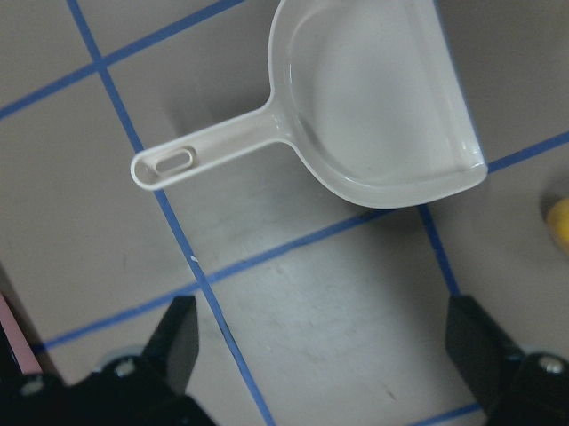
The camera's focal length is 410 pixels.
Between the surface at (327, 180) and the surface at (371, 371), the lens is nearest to the surface at (327, 180).
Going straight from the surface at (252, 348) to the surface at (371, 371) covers 13 cm.
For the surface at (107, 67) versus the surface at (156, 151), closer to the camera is the surface at (156, 151).
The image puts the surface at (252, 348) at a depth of 44 cm.
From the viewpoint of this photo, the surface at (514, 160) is 39 cm away.
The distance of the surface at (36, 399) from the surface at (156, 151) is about 30 cm.
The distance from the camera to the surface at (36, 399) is 9 cm.
